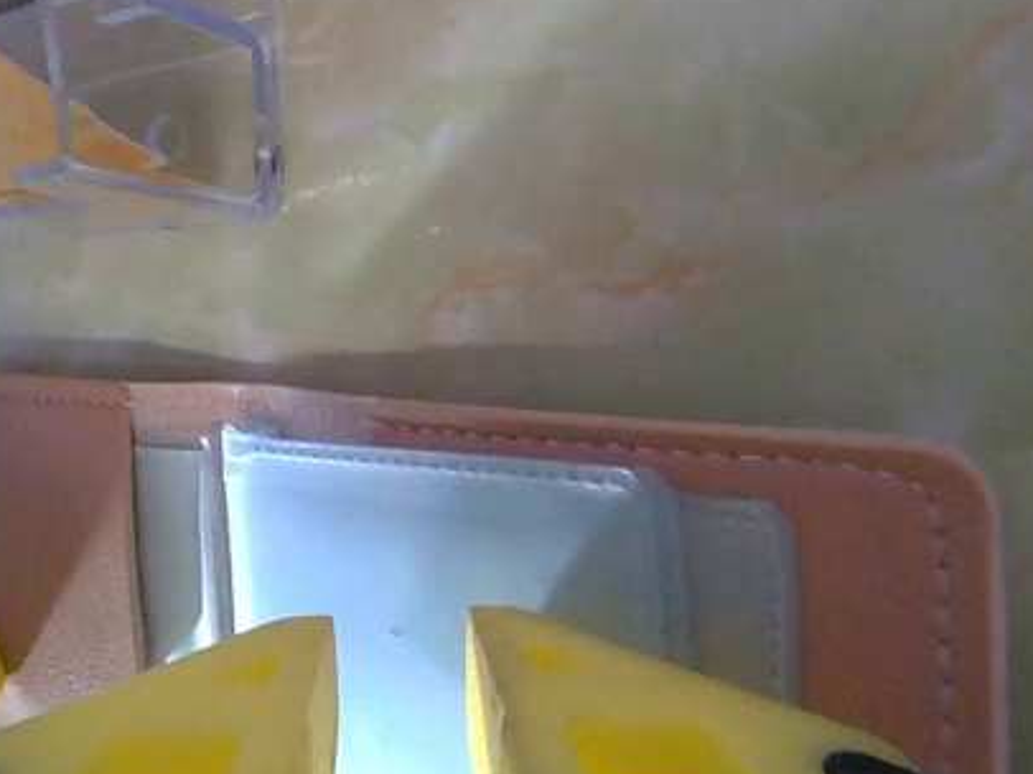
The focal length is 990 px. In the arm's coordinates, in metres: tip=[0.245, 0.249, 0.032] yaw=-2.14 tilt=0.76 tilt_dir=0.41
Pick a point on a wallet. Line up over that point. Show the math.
Wallet: pixel (26, 459)
Going straight down, the gripper lands at: (489, 605)
Offset right in the image ≈ -0.082 m
Offset up in the image ≈ 0.006 m
Image right, in the arm's axes = (cos(yaw), sin(yaw)) = (cos(-2.14), sin(-2.14)) = (-0.539, -0.842)
Image up, in the arm's axes = (-sin(yaw), cos(yaw)) = (0.842, -0.539)
Move = offset right · image right + offset up · image up = -0.082 · (-0.539, -0.842) + 0.006 · (0.842, -0.539) = (0.049, 0.066) m
New position = tip + move = (0.245, 0.249) + (0.049, 0.066) = (0.294, 0.315) m
Length of the move = √(0.049² + 0.066²) = 0.082 m
Lined up before moving (within 0.02 m)? 0.082 ≥ 0.02, so no
